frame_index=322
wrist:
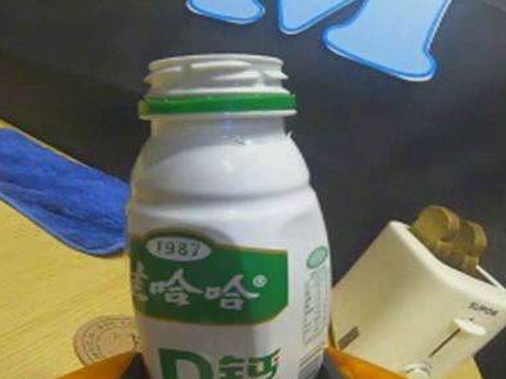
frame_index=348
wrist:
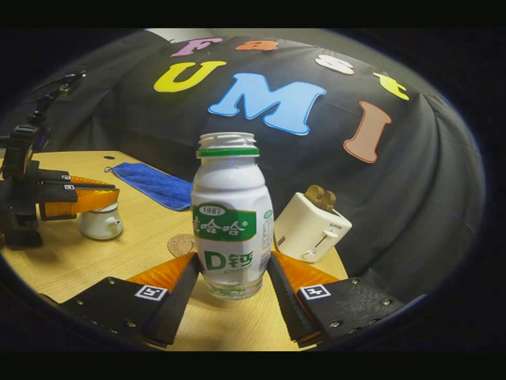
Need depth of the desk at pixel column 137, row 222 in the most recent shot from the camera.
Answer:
Looks like 0.249 m.
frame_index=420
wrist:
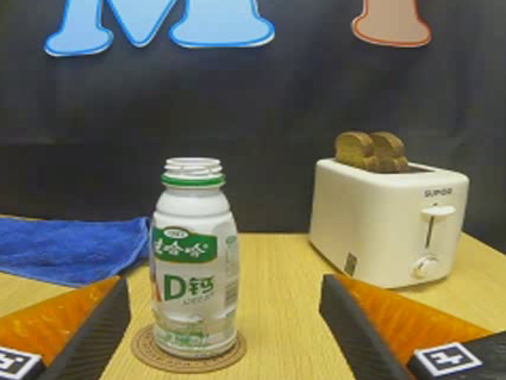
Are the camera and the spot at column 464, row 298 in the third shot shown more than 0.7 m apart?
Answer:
no
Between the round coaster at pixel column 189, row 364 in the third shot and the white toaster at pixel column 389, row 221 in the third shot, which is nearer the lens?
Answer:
That would be the round coaster.
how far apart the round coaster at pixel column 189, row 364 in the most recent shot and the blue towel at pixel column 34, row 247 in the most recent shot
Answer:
I'd say 0.277 m.
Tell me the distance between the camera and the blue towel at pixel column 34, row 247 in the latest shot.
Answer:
Its depth is about 0.385 m.
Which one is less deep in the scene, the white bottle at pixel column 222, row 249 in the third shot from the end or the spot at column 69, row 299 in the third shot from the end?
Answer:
Should be the white bottle at pixel column 222, row 249 in the third shot from the end.
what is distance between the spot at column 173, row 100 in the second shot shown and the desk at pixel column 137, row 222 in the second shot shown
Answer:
Just about 0.583 m.
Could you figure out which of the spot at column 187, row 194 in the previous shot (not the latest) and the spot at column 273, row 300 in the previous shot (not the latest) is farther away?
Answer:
The spot at column 187, row 194 in the previous shot (not the latest), it's more distant.
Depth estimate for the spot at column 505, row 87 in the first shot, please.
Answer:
The depth is 0.442 m.
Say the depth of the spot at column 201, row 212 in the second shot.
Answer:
I'd say 0.097 m.
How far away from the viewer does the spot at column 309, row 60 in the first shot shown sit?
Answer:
Estimated at 0.498 m.
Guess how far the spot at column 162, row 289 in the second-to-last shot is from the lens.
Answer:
0.059 m, roughly.
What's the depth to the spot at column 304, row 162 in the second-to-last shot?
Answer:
The camera is 0.492 m from the spot at column 304, row 162 in the second-to-last shot.
